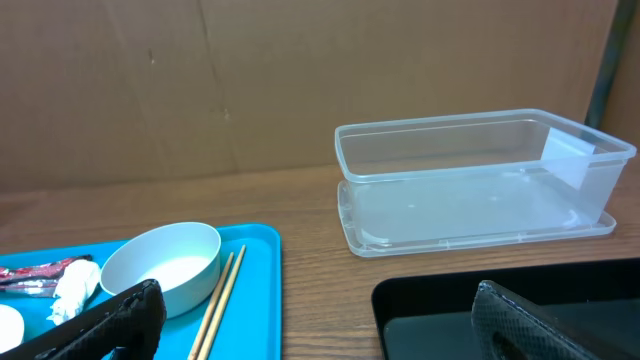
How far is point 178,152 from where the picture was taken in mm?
630

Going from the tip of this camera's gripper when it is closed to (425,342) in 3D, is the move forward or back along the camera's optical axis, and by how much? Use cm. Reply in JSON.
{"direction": "forward", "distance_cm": 18.5}

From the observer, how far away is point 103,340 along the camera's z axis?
0.229 ft

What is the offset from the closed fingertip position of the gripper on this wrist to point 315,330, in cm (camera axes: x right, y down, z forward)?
(-0.1, 10.7, 20.7)

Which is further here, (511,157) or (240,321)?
(511,157)

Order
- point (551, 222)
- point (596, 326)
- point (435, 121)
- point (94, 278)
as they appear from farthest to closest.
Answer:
point (435, 121), point (551, 222), point (94, 278), point (596, 326)

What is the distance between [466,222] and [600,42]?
46.0 cm

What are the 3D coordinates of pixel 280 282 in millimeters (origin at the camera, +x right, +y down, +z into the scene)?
(-38, 109, 340)

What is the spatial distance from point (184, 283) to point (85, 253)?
0.221 m

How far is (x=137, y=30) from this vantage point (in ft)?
1.738

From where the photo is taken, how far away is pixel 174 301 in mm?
309

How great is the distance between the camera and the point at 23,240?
0.497 m

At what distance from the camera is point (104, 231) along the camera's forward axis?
1.637 ft

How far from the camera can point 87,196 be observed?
0.621m

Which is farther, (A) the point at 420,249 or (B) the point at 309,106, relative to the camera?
(B) the point at 309,106

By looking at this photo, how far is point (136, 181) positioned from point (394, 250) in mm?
538

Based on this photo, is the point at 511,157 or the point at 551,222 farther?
the point at 511,157

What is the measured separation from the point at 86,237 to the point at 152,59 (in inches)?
12.10

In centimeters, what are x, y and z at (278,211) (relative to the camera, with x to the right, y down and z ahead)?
(-6.0, 5.1, 50.4)

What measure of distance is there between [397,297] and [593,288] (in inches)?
7.07

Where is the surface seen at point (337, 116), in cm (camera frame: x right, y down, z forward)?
(3.8, -11.6, 60.9)

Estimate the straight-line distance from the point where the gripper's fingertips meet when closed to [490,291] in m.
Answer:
0.048

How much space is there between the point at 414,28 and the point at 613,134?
462 mm

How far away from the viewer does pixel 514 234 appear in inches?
15.55

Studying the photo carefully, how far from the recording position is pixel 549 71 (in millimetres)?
582

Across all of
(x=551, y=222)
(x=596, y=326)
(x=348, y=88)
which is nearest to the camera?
(x=596, y=326)

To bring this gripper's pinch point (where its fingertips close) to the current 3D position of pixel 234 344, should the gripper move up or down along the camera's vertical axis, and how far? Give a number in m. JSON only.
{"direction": "down", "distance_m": 0.115}
